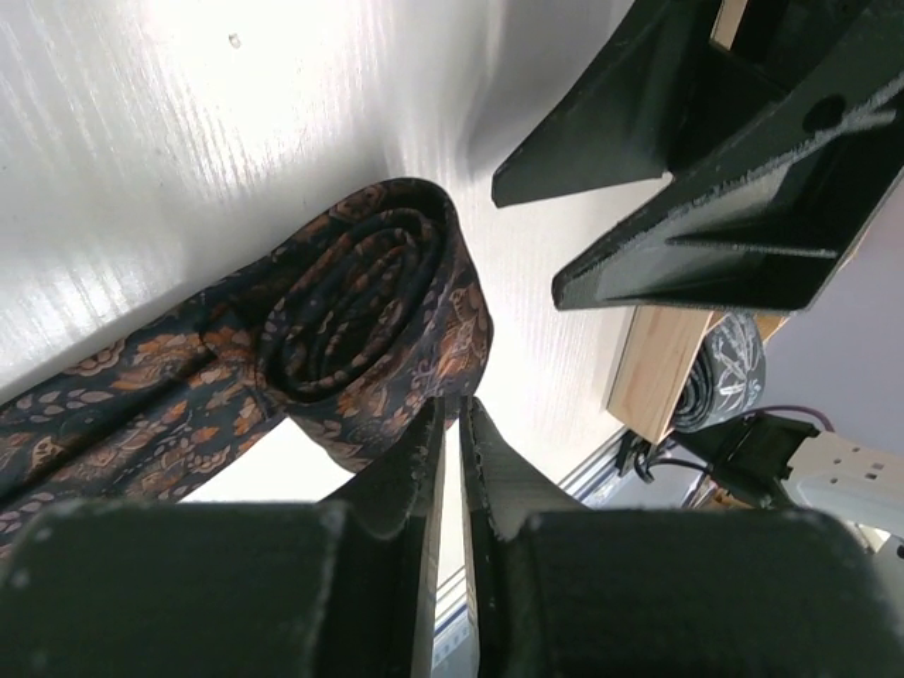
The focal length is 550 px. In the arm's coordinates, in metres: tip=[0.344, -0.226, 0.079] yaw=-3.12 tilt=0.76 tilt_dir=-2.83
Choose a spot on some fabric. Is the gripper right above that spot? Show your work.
Fabric: pixel (359, 324)
Spot straight below the gripper: (410, 375)
Offset right in the image: about -0.002 m
Offset up in the image: about 0.007 m
Image right, in the arm's axes = (cos(yaw), sin(yaw)) = (cos(-3.12), sin(-3.12)) = (-1.000, -0.022)
Image up, in the arm's axes = (-sin(yaw), cos(yaw)) = (0.022, -1.000)
Move = offset right * image right + offset up * image up = -0.002 * (-1.000, -0.022) + 0.007 * (0.022, -1.000) = (0.002, -0.007) m
New position = tip + move = (0.344, -0.226) + (0.002, -0.007) = (0.346, -0.233) m
Length of the move = sqrt(0.002^2 + (-0.007)^2) = 0.007 m
Lined up (within 0.02 m)? 0.007 < 0.02, so yes
